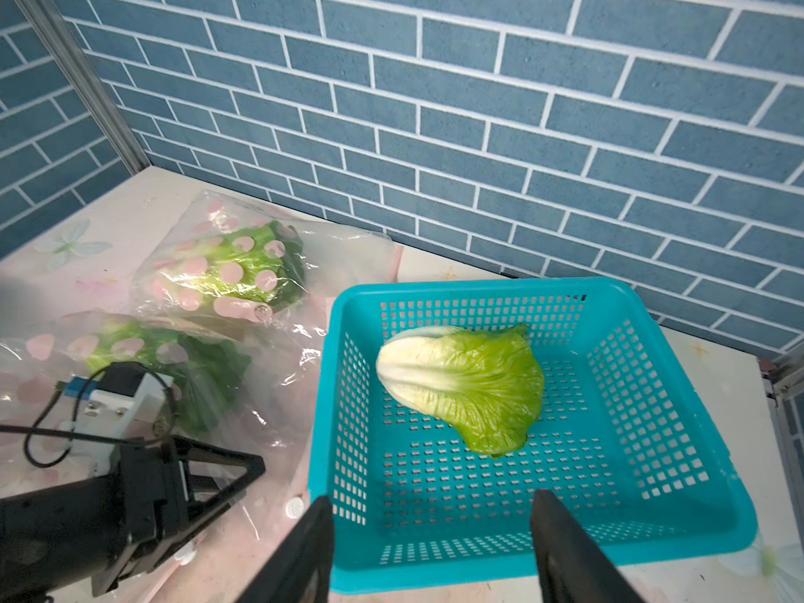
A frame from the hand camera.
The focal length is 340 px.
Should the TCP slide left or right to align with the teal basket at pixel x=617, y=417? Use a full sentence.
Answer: In this image, the teal basket at pixel x=617, y=417 sits on the gripper's right.
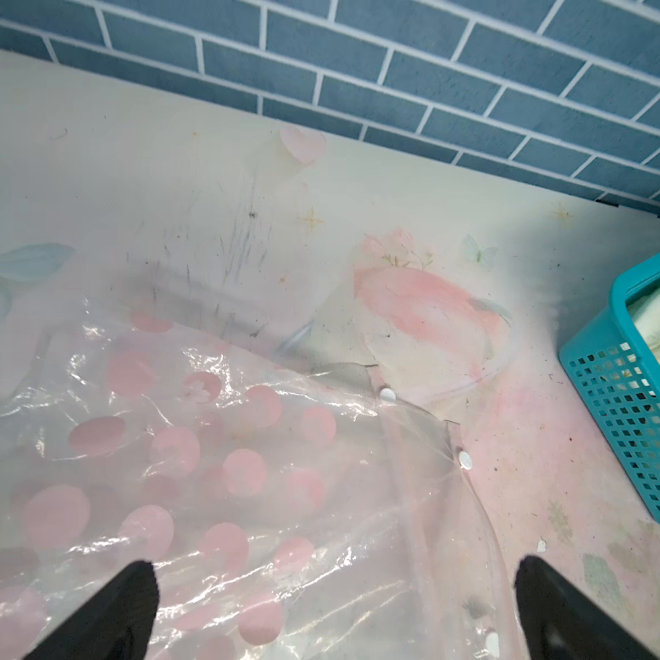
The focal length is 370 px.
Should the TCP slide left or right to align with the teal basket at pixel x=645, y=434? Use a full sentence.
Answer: In this image, the teal basket at pixel x=645, y=434 sits on the gripper's right.
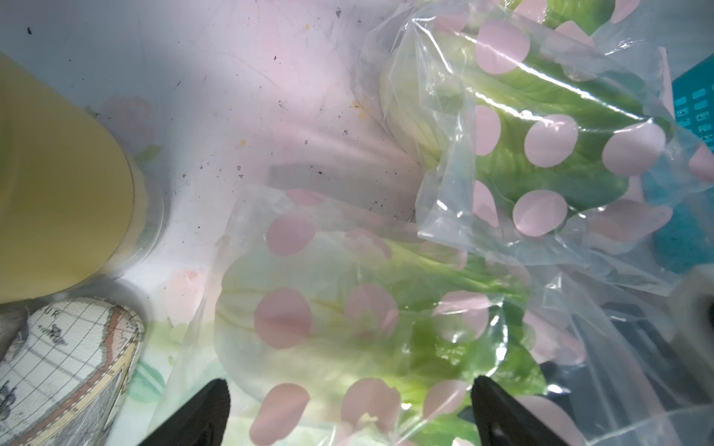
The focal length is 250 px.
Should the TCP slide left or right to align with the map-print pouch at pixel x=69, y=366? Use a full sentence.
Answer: In this image, the map-print pouch at pixel x=69, y=366 sits on the gripper's left.
